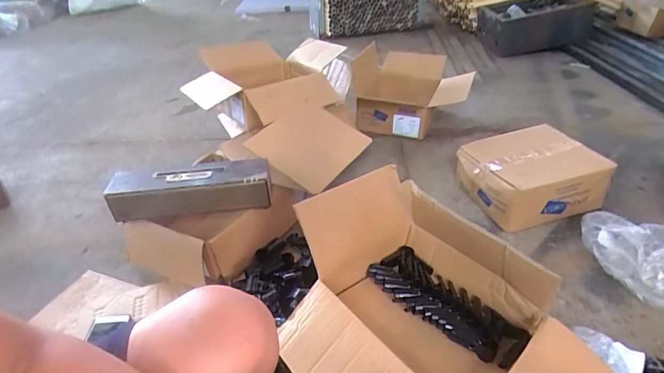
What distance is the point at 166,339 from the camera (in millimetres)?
347

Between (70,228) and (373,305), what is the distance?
3.471 ft

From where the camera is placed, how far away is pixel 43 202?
1.411 metres

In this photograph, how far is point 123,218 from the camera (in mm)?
983

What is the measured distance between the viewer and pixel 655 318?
2.758 feet

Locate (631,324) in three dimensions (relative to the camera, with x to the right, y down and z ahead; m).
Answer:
(0.638, 0.294, 0.833)

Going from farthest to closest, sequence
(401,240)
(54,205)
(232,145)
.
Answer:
(54,205), (232,145), (401,240)

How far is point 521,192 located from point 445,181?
12.49 inches

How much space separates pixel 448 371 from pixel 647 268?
1.769ft

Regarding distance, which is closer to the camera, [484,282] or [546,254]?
[484,282]

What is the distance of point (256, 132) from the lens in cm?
132.1

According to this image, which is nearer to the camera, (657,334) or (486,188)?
(657,334)

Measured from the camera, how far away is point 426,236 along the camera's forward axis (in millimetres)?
835

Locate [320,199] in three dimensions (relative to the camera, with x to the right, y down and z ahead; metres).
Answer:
(-0.022, 0.023, 0.704)

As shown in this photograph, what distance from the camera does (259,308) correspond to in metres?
0.404

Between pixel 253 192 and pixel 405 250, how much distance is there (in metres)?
0.387

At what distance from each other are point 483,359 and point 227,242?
0.642 meters

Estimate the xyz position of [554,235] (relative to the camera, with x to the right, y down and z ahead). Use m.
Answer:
(0.604, 0.132, 1.062)

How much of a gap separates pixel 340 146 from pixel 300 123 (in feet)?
0.487

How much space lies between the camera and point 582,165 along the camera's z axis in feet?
3.691

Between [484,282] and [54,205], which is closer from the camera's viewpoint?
[484,282]

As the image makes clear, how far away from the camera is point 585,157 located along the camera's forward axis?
1.133 m

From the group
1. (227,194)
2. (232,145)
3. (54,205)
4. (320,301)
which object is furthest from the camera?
(54,205)
